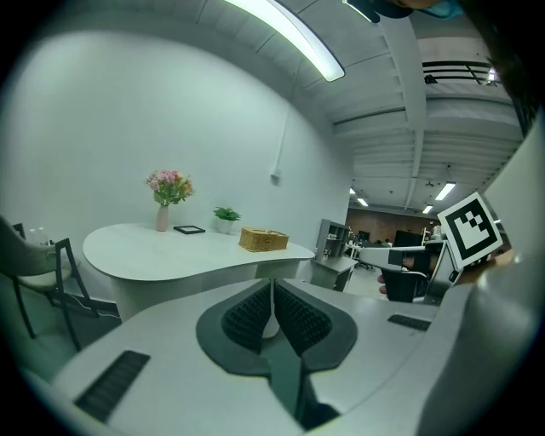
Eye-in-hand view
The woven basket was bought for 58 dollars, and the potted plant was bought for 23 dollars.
Please tell me the depth of the spot at pixel (x=186, y=141) as seen from the camera. In cm, please. Roughly is fine. ~70 centimetres
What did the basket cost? The woven basket cost 58 dollars.
Is the spot at pixel (x=295, y=254) nearer to the camera than the spot at pixel (x=289, y=131), or the other way round? The spot at pixel (x=295, y=254)
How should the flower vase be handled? Grip the vase gently around its body and keep it upright so that it doesn't tip or crush the flowers.
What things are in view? A vase of flowers, a small potted plant, a woven basket, a dark flat frame-like item, white tables, chairs, ceiling lights and a black-and-white marker are in view.
What's the range from the camera to the point near (x=264, y=240)? In cm, please. Roughly is fine. ~69 centimetres
The spot at pixel (x=209, y=242) and the spot at pixel (x=387, y=209): which of them is farther from the lens? The spot at pixel (x=387, y=209)
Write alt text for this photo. Fisheye view past dark gripper jaws towards a white curved table with flowers, a plant and a basket in an office.
